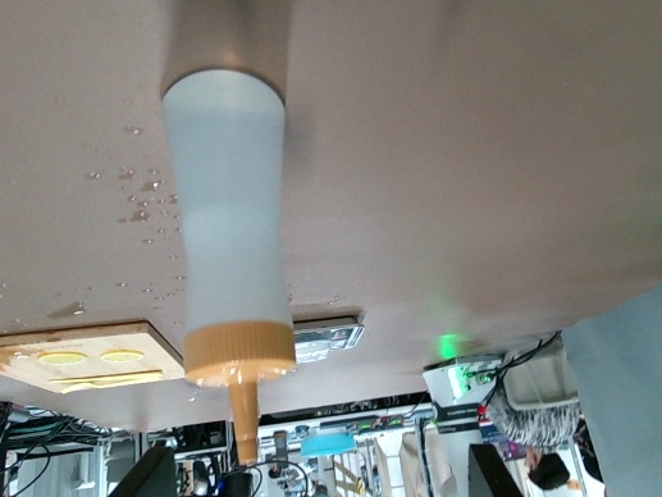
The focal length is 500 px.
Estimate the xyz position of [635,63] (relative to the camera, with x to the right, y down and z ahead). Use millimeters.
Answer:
(192, -116, 305)

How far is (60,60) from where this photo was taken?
0.26 metres

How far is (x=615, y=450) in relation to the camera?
1.85 meters

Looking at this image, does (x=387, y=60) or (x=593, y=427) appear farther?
(x=593, y=427)

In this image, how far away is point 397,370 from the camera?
4.497ft

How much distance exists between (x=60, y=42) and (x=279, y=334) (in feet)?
0.57

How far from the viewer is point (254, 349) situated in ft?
0.74

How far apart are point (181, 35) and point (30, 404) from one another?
3.394 ft

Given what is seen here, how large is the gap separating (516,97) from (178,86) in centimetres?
21.1

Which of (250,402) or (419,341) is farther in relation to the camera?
(419,341)

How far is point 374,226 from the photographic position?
479 mm

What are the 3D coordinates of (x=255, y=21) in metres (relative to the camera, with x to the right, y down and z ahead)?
(-0.037, -0.111, 0.248)

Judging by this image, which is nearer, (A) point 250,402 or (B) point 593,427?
(A) point 250,402

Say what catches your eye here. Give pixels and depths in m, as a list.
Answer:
- orange nozzle (245, 422): 0.237 m

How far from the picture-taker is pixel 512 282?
72.2cm

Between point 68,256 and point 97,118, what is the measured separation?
0.21 meters

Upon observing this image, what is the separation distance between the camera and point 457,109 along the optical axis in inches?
12.96

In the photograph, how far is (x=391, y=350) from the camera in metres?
1.10
